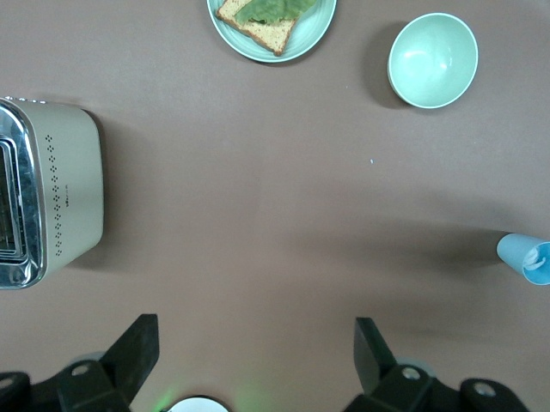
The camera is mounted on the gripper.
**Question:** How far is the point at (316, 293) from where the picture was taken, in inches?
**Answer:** 25.2 in.

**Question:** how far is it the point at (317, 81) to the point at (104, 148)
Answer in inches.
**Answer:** They're about 15.1 in apart.

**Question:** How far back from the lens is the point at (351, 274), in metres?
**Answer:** Roughly 0.632 m from the viewpoint.

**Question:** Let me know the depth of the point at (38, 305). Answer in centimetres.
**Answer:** I'd say 64.2 cm.

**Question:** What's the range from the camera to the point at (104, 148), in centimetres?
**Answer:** 57.5 cm, roughly.

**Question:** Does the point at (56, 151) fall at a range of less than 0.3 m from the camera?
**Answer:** No

